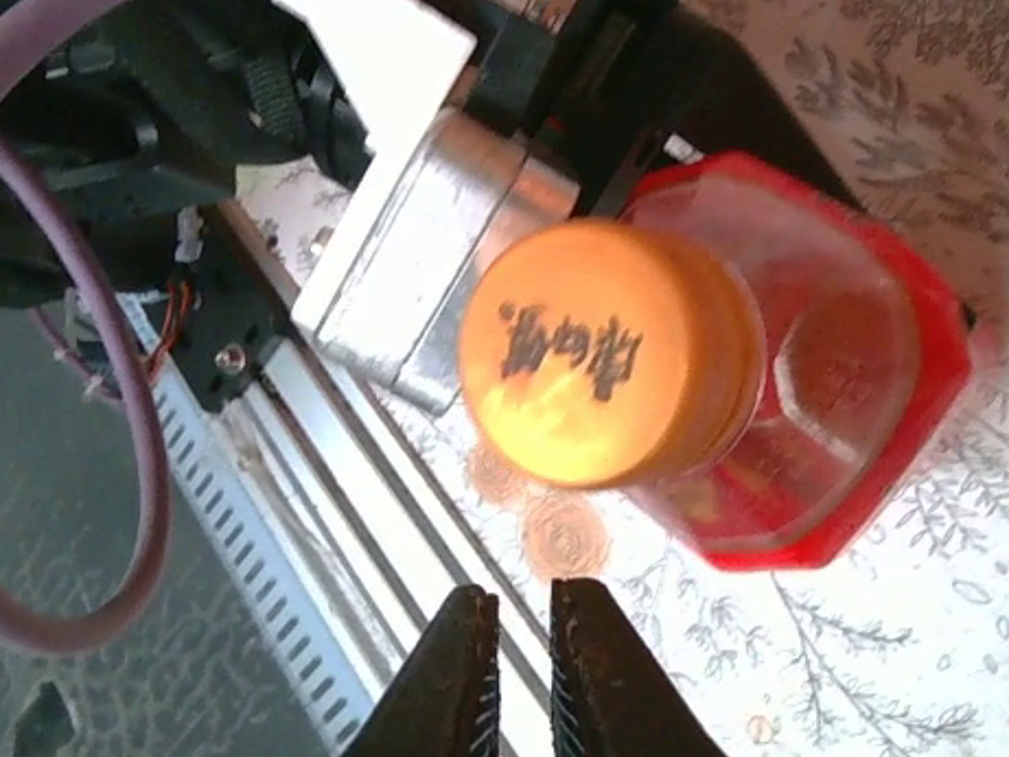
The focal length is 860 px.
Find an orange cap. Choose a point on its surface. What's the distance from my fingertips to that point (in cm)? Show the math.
Where the fingertips would meet: pixel (524, 623), depth ~ 9.6 cm
Orange cap: pixel (613, 351), depth ~ 8.5 cm
Forward = object depth - fingertip depth = 8.5 - 9.6 = -1.1 cm
Right of the fingertips ~ 0.9 cm
Down from the fingertips ~ -3.1 cm
Distance = sqrt(forward**2 + right**2 + down**2) = sqrt((-1.1)**2 + 0.9**2 + (-3.1)**2) = 3.4 cm
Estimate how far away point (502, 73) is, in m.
0.122
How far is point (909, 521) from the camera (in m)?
0.271
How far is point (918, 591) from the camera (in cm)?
26.9
